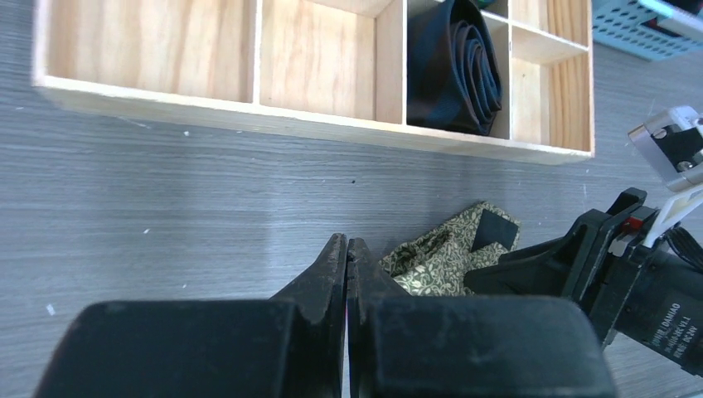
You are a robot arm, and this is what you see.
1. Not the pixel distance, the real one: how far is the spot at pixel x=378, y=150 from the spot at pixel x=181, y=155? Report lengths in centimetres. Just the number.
15.5
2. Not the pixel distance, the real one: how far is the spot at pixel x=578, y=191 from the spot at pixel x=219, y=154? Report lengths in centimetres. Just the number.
39.1
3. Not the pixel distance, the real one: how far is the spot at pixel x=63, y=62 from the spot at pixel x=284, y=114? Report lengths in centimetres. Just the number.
13.4
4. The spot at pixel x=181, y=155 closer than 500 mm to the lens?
yes
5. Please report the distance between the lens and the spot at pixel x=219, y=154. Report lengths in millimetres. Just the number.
260
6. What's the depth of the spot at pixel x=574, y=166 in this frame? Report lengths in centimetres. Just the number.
41.1
